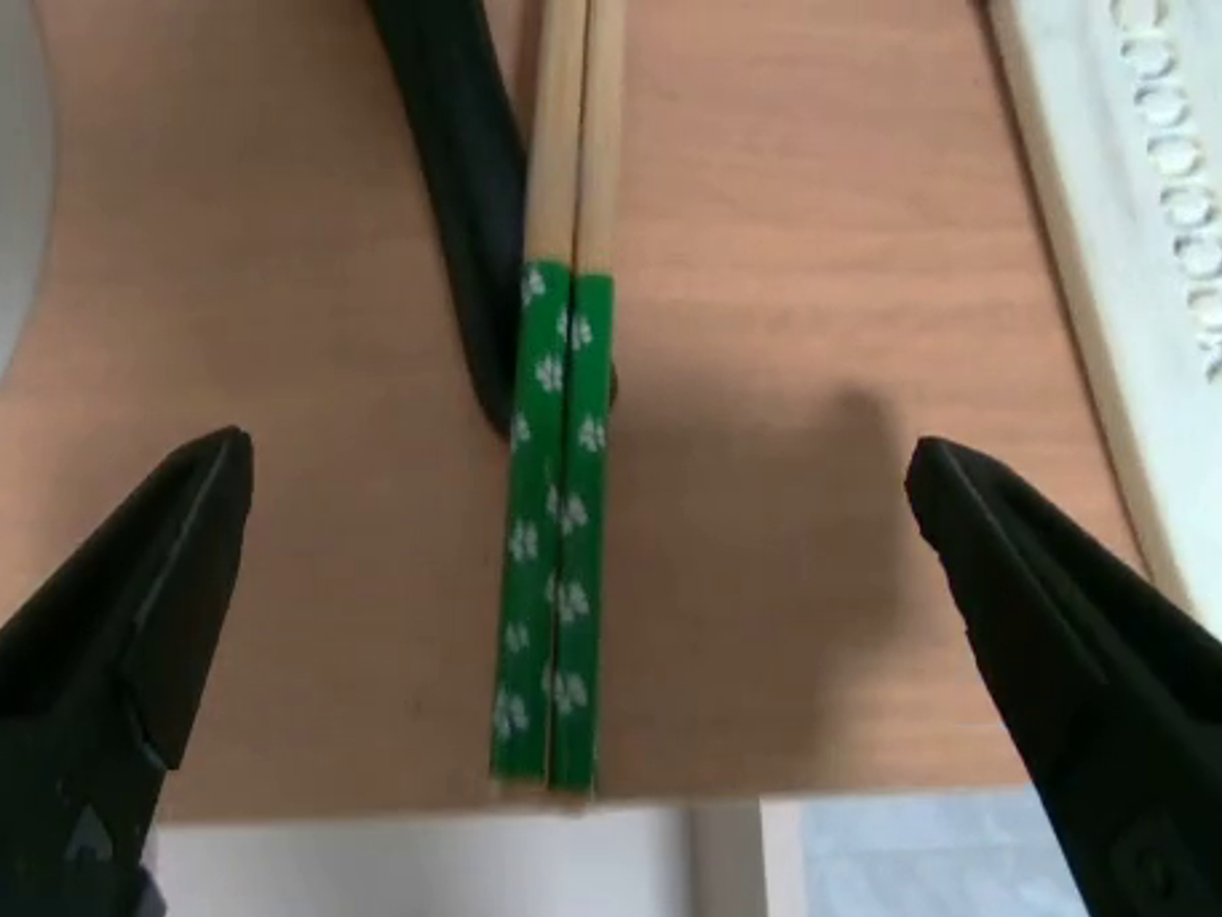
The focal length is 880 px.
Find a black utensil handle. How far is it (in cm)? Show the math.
Position in the image: (450, 241)
Opposite edges: (434, 216), (522, 193)
Size in pixels = √((522 − 434)² + (216 − 193)²) = 91 px
Real size ≈ 1.5 cm
Distance from the camera = focal length × real size / size in pixels = 880 × 1.5 / 91 = 14.5 cm
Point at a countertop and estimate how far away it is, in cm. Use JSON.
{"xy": [822, 642], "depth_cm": 14.2}
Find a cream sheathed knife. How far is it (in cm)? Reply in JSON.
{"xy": [1169, 348], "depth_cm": 14.3}
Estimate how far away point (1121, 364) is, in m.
0.14
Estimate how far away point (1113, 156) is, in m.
0.15
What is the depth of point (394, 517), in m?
0.14
